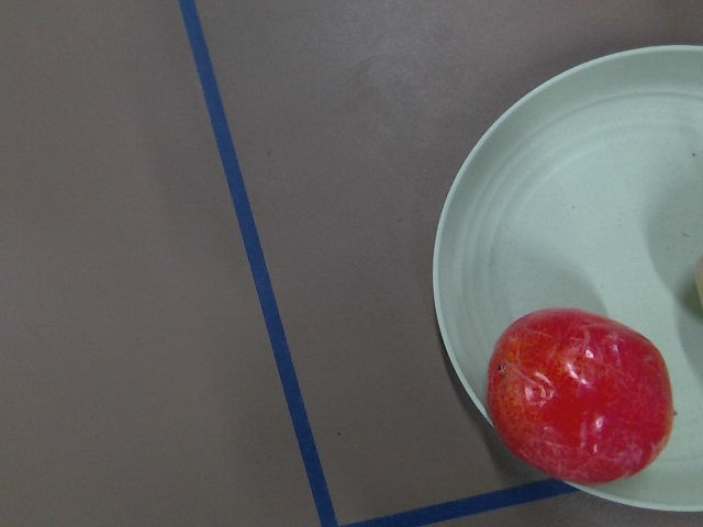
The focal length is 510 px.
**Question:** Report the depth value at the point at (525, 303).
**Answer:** Close to 27.8 cm.

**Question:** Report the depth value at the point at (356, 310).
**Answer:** Looks like 30.1 cm.

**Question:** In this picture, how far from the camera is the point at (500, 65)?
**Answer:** It's 28.9 cm away.

